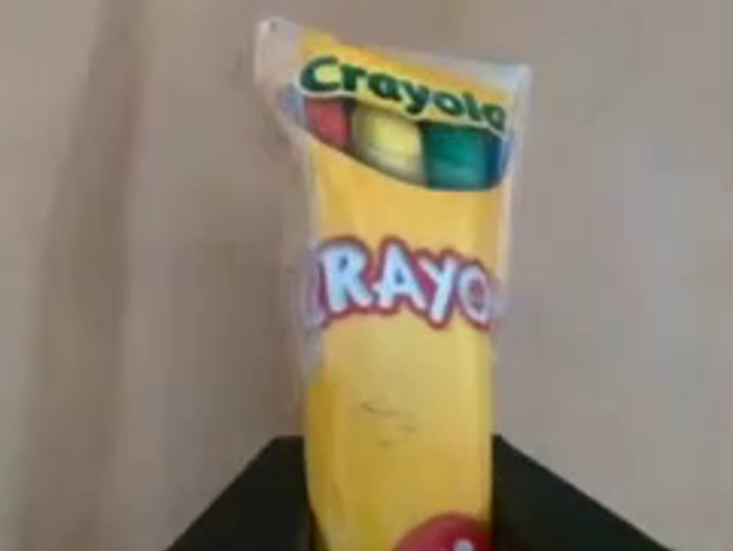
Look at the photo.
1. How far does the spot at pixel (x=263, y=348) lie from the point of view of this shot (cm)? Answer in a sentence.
The estimated depth of the spot at pixel (x=263, y=348) from the camera is 12.6 centimeters.
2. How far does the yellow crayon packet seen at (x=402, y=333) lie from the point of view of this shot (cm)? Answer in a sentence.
The estimated depth of the yellow crayon packet seen at (x=402, y=333) from the camera is 9.1 centimeters.
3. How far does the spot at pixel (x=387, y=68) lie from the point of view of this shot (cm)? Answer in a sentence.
The estimated depth of the spot at pixel (x=387, y=68) from the camera is 10.2 centimeters.
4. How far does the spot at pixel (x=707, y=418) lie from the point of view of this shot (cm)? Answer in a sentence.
The estimated depth of the spot at pixel (x=707, y=418) from the camera is 14.1 centimeters.
